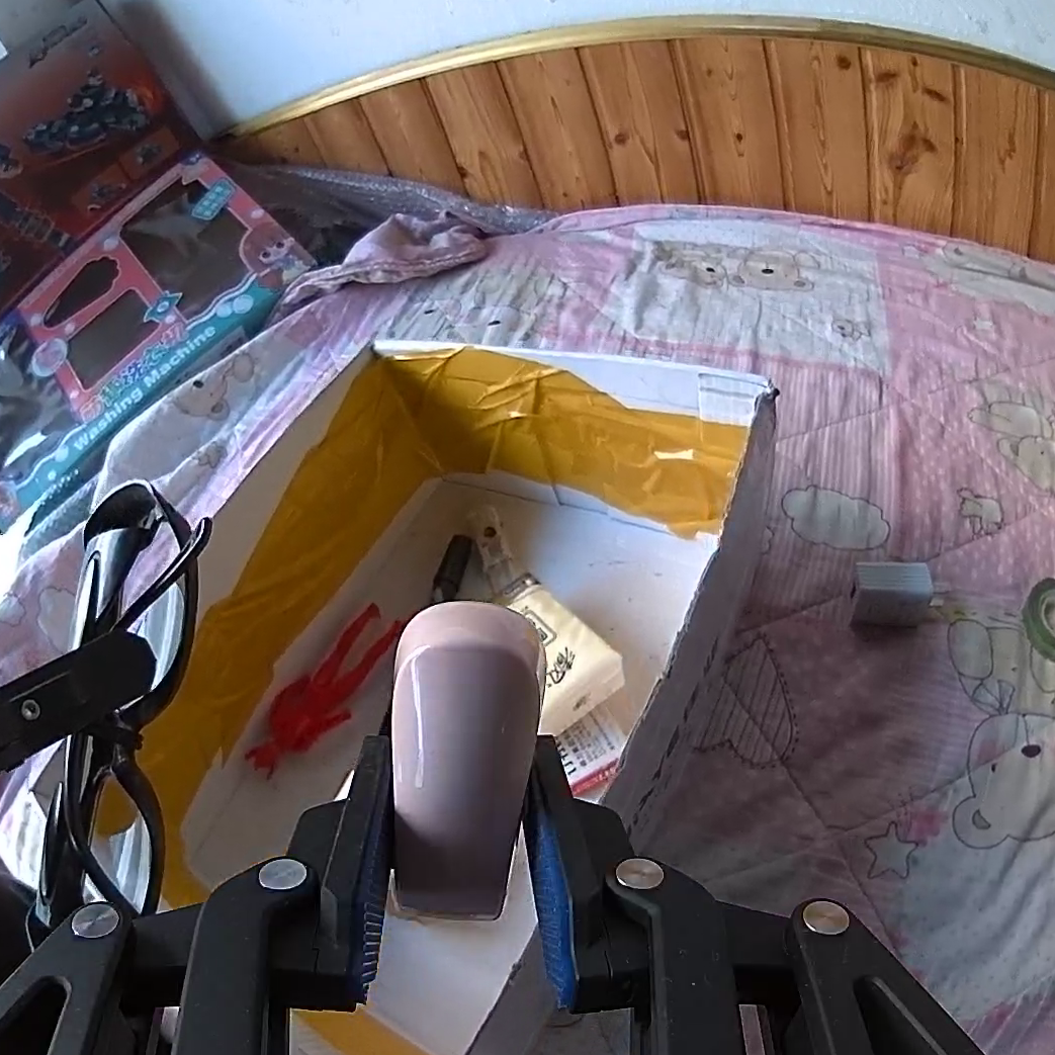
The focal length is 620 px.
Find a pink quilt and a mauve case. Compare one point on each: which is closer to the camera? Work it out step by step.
Pink quilt: pixel (965, 730), depth ≈ 22.0 cm
Mauve case: pixel (464, 742), depth ≈ 9.4 cm
Comparison: 9.4 < 22.0
Answer: mauve case
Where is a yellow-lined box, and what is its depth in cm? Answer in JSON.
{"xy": [724, 572], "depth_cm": 20.4}
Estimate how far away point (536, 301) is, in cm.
52.9
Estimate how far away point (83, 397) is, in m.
0.602
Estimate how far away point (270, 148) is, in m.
0.661
